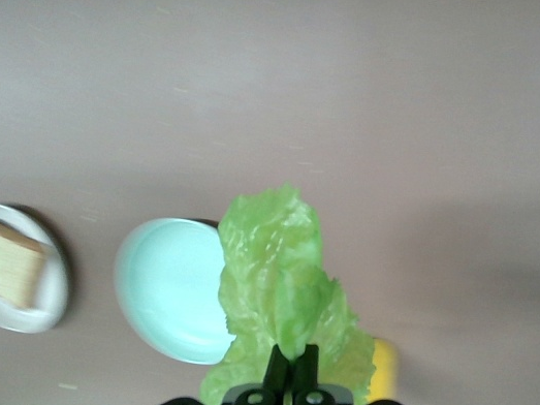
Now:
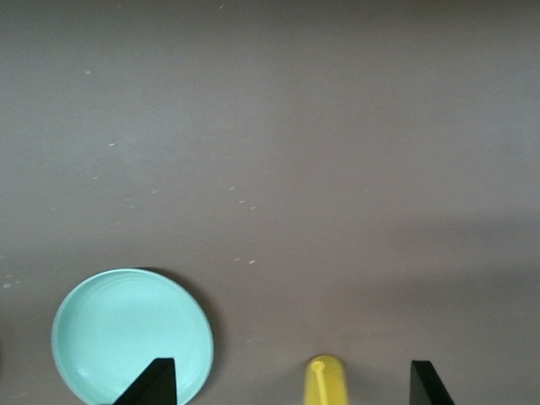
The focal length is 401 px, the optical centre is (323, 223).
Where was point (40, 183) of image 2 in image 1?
[117, 125]
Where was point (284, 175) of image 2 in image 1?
[354, 138]
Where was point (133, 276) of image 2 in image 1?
[194, 228]
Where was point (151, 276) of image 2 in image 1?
[209, 231]
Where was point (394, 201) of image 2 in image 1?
[481, 183]
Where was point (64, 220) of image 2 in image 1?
[136, 164]
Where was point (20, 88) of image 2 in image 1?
[102, 27]
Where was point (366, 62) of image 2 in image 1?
[470, 5]
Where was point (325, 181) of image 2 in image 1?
[401, 150]
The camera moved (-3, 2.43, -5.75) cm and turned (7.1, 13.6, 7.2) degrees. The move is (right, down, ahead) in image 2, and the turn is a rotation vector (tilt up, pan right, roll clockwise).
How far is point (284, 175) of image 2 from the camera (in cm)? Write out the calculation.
Match in image 1: (354, 138)
Lens distortion: small
Without the rotation = (354, 138) rotated by (-7.1, -13.6, -7.2) degrees = (251, 191)
Parallax in x = 251 − 284 = -33 px
Pixels from centre = 251 − 323 = -72 px
Depth = (focal length × move right − pixels from centre × move ahead) ÷ parallax = (401 × (-3) − (-72) × (-5.75)) ÷ (-33) = (-1203 − 414) ÷ (-33) = -1617 ÷ (-33) = 49.0 cm
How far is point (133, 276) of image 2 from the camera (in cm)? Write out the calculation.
Match in image 1: (194, 228)
Lens distortion: small
Without the rotation = (194, 228) rotated by (-7.1, -13.6, -7.2) degrees = (81, 306)
Parallax in x = 81 − 133 = -52 px
Pixels from centre = 81 − 323 = -242 px
Depth = (focal length × move right − pixels from centre × move ahead) ÷ parallax = (401 × (-3) − (-242) × (-5.75)) ÷ (-52) = (-1203 − 1391.5) ÷ (-52) = -2594.5 ÷ (-52) = 49.9 cm
